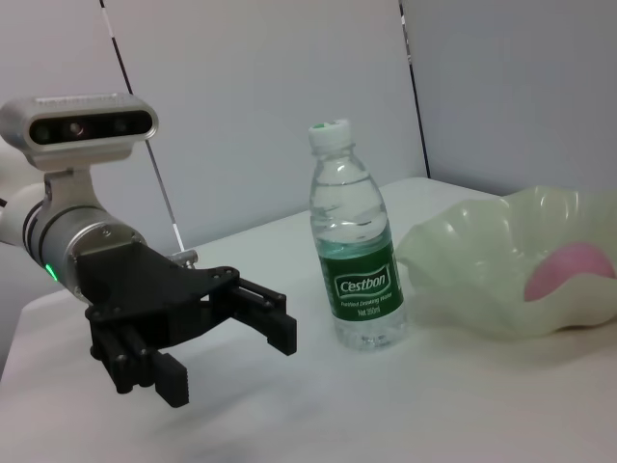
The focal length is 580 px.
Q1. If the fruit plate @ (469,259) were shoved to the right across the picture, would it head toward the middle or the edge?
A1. the edge

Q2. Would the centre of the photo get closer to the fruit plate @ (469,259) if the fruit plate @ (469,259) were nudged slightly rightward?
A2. no

